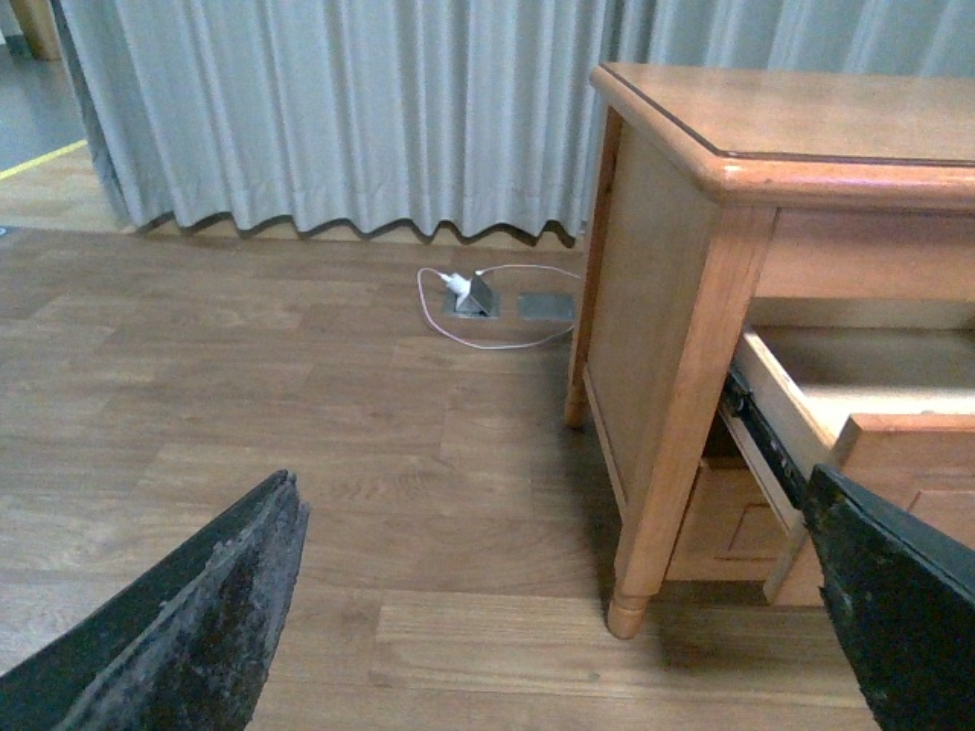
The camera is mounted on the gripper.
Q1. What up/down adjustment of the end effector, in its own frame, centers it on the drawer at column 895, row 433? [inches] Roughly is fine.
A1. 4 inches down.

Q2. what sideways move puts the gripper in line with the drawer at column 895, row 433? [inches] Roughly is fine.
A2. 7 inches to the right.

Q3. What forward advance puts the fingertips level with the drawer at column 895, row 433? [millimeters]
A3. 159 millimeters.

